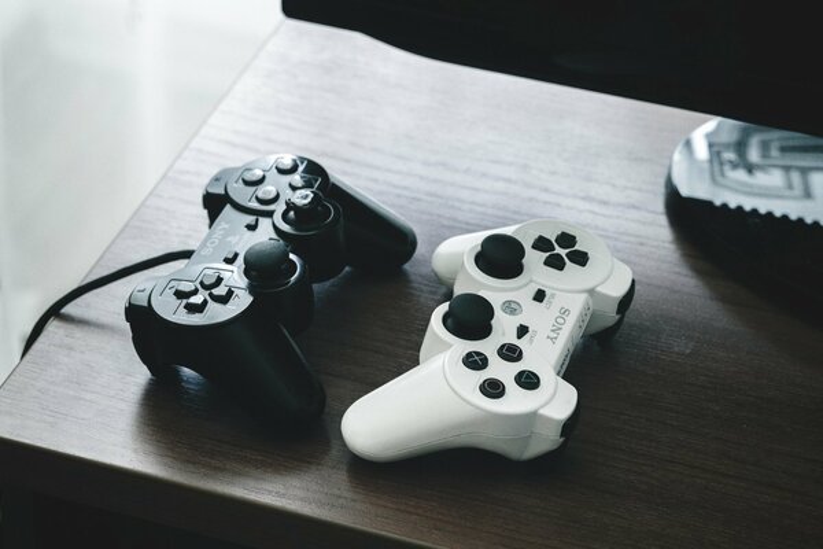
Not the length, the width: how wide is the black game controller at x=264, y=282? 126 mm
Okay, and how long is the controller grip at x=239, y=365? 97 mm
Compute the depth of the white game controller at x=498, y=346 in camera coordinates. 819 mm
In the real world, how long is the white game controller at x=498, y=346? 145 mm
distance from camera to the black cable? 892 mm
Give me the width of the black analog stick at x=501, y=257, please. 22 mm
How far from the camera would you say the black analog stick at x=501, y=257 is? 857 mm
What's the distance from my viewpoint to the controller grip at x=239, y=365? 802 mm
